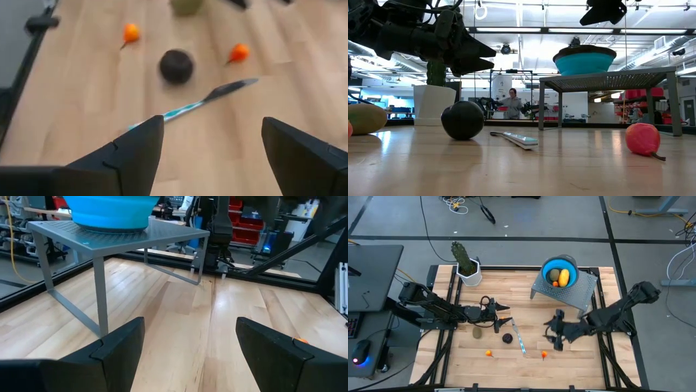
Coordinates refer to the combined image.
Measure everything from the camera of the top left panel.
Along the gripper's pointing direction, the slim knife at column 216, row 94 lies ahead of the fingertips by 23.4 centimeters.
